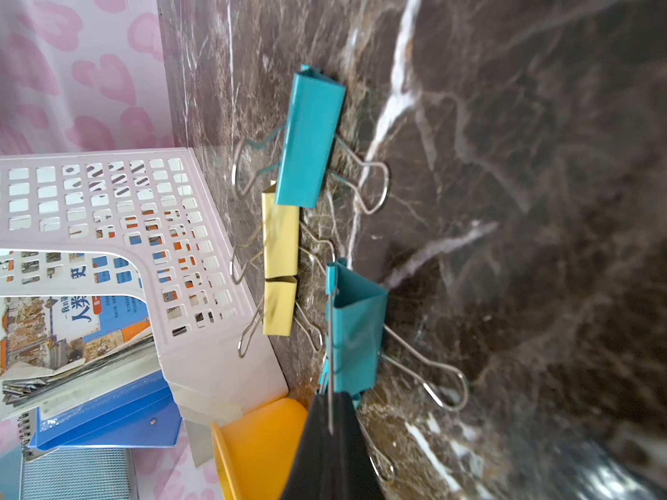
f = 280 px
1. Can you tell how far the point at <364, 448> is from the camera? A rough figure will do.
70 mm
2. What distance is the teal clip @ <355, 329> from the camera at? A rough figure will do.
106 mm
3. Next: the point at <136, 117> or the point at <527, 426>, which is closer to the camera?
the point at <527, 426>
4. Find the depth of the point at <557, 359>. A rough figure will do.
70 mm
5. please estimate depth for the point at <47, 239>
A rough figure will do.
253 mm
